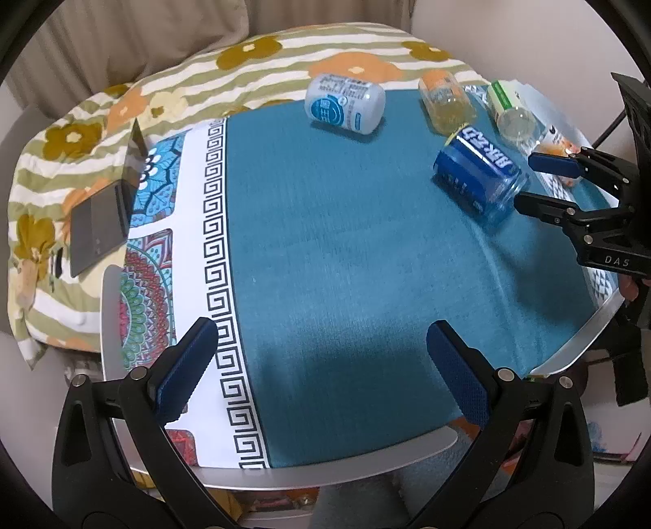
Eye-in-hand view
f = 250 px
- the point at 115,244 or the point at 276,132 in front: the point at 276,132
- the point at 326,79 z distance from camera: 22.4 cm
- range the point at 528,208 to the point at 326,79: 22.8 cm
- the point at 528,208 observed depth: 13.5 cm
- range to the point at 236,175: 24.8 cm
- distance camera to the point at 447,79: 22.7 cm
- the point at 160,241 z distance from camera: 22.0 cm
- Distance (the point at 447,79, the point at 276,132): 22.2 cm
